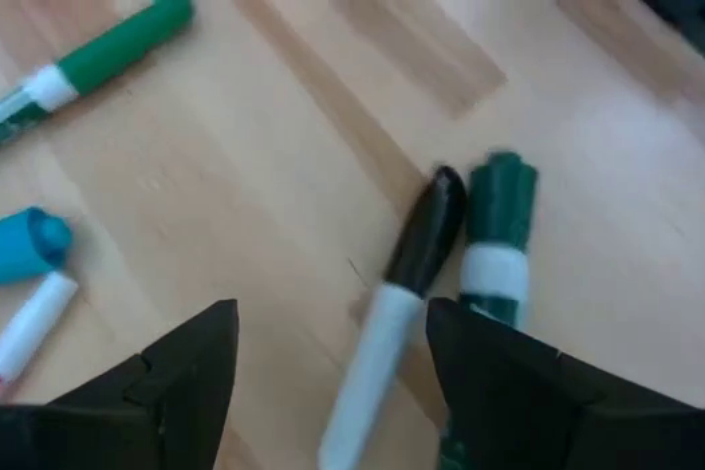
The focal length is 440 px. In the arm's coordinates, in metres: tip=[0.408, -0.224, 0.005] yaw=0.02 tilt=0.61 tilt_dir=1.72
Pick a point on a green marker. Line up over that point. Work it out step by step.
Green marker: at (67, 79)
Going straight down, the gripper lands at: (338, 324)
Gap right in the image ≈ -0.081 m
Gap up in the image ≈ 0.074 m
Image right, in the arm's axes = (cos(yaw), sin(yaw)) = (cos(0.02), sin(0.02)) = (1.000, 0.020)
Image up, in the arm's axes = (-sin(yaw), cos(yaw)) = (-0.020, 1.000)
Move = gap right × image right + gap up × image up = -0.081 × (1.000, 0.020) + 0.074 × (-0.020, 1.000) = (-0.082, 0.072) m
Goal = tip + move = (0.408, -0.224) + (-0.082, 0.072) = (0.326, -0.152) m
Length of the move = √((-0.082)² + 0.072²) = 0.109 m
Lined up already (within 0.02 m)? 0.109 ≥ 0.02, so no
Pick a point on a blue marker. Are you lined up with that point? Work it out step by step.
Blue marker: at (14, 249)
Going straight down, the gripper lands at: (338, 324)
Gap right in the image ≈ -0.085 m
Gap up in the image ≈ 0.019 m
Image right, in the arm's axes = (cos(yaw), sin(yaw)) = (cos(0.02), sin(0.02)) = (1.000, 0.020)
Image up, in the arm's axes = (-sin(yaw), cos(yaw)) = (-0.020, 1.000)
Move = gap right × image right + gap up × image up = -0.085 × (1.000, 0.020) + 0.019 × (-0.020, 1.000) = (-0.085, 0.017) m
Goal = tip + move = (0.408, -0.224) + (-0.085, 0.017) = (0.323, -0.207) m
Length of the move = √((-0.085)² + 0.017²) = 0.087 m
Lined up (within 0.02 m)? 0.087 ≥ 0.02, so no
